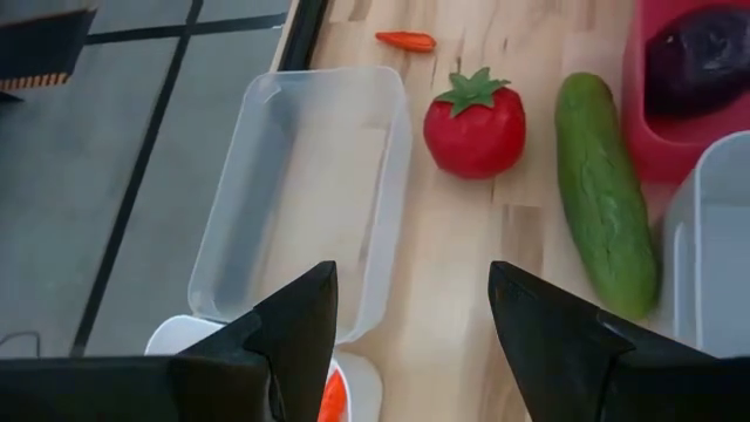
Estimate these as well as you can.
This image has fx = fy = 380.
[request] If the camera rolled a half turn around its lens axis, which side of the image would the long green toy cucumber be on, left or right?
1. left
2. right
[reply] 1.
[request] With a horizontal ruler's zero at the left edge of the photo, which has the smaller reading, the long green toy cucumber or the round red toy tomato at (474, 117)?
1. the round red toy tomato
2. the long green toy cucumber
[reply] 1.
[request] As the wrist camera sees it, which direction, right or left, takes the gripper away from contact with the round red toy tomato at (474, 117)?
1. right
2. left
[reply] 2.
